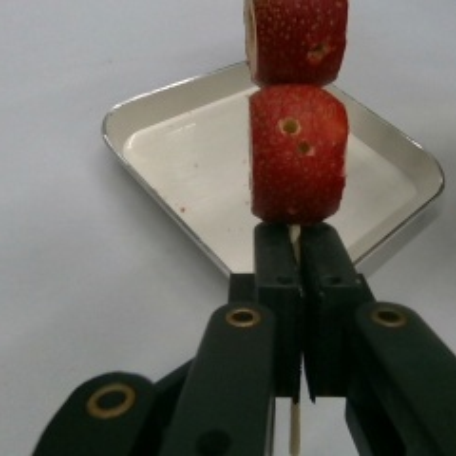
Prompt: In terms of distance to the camera, which is greater: the fruit at pixel (x=297, y=114) or the metal tray? Answer in a sentence.
Response: The more distant is the metal tray.

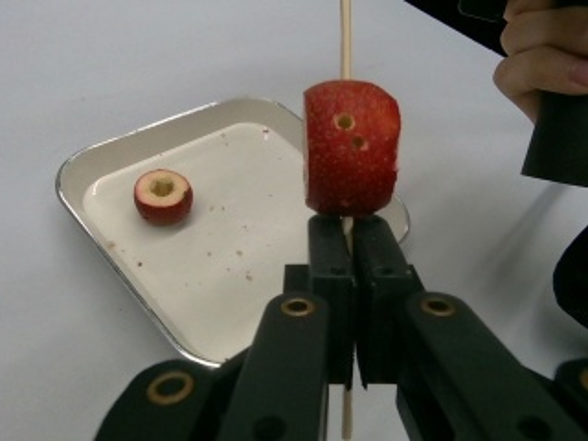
Prompt: In terms of distance to the camera, which is greater: the red fruit chunk at pixel (x=350, y=109) or the white tray? Answer in a sentence.
Response: The more distant is the white tray.

